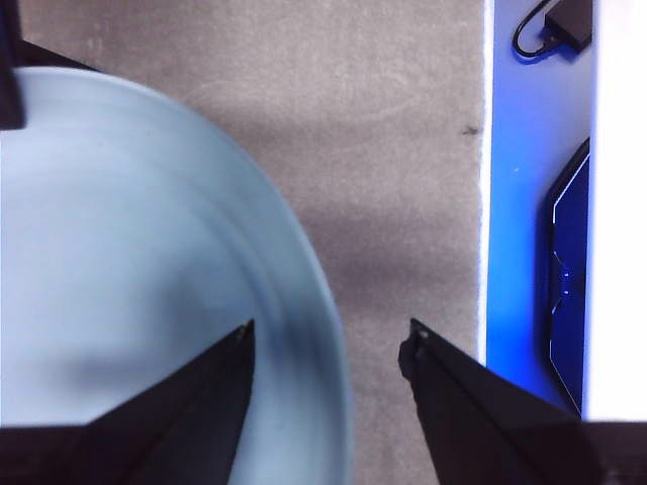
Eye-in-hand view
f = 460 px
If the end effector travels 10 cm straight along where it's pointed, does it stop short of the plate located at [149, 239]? no
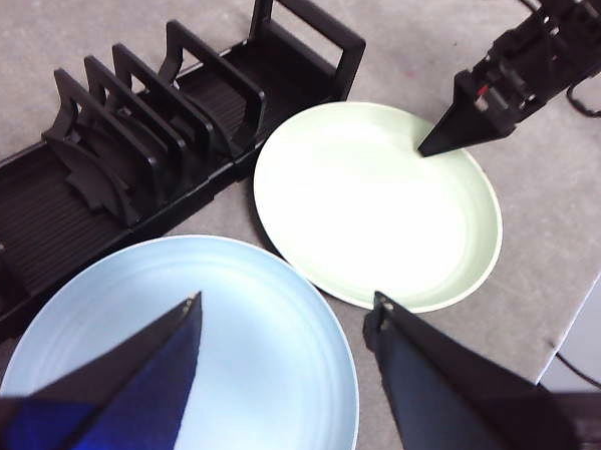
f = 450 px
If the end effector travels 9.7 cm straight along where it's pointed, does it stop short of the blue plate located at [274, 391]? yes
